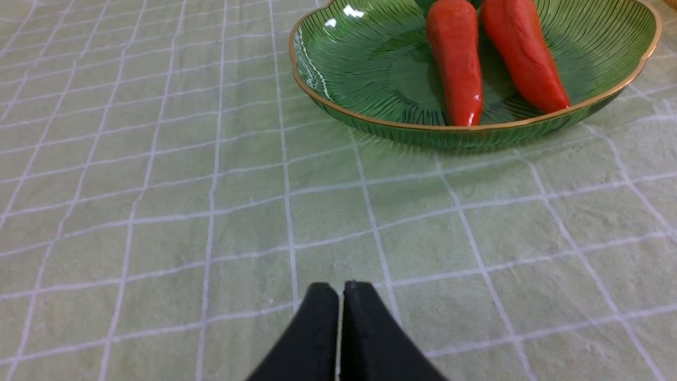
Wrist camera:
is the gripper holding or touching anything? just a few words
nothing, it looks empty

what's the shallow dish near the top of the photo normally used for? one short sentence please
it's normally used for holding or serving food.

Which of these two is further from the camera: the point at x=645, y=302, the green plate at x=362, y=120? Answer in a sentence.
The green plate at x=362, y=120 is the farther one.

Compared to the point at x=220, y=299, how much farther from the lens is the point at x=252, y=61? Report lengths in cm. Answer in a sentence.
The point at x=252, y=61 is 18.9 centimetres farther back.

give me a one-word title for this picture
tabletop

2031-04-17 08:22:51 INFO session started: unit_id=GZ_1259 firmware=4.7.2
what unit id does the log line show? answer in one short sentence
the unit id is GZ_1259.

